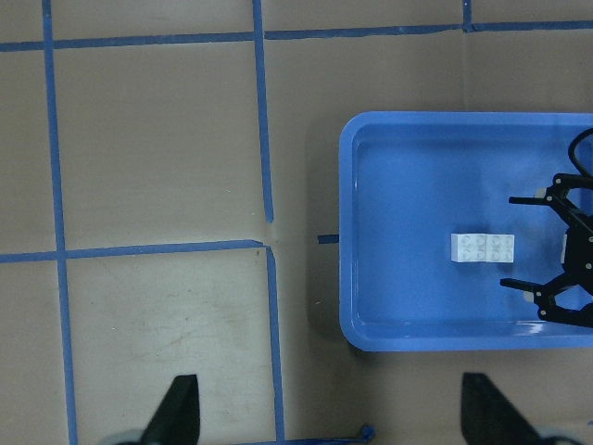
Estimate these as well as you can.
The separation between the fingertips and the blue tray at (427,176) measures 0.391 m.
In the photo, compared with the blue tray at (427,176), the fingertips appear lower.
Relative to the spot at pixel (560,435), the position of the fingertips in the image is higher.
